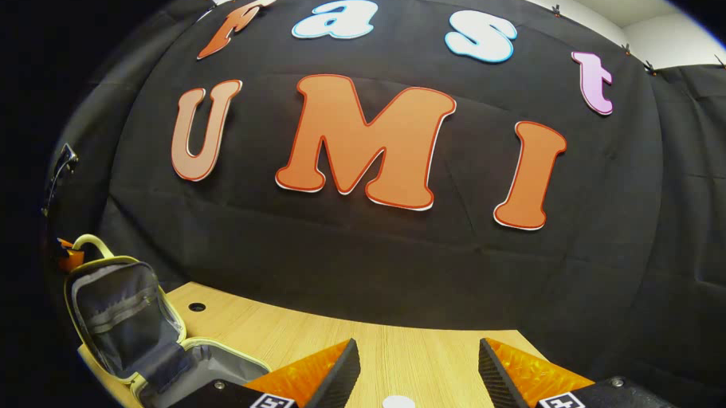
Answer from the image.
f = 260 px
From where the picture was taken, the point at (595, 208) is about 47.7 cm away.
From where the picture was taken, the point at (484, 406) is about 29.1 cm away.
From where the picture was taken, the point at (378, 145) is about 51.3 cm away.
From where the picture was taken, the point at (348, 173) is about 52.9 cm away.
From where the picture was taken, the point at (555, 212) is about 49.7 cm away.
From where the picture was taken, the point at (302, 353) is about 45.3 cm away.
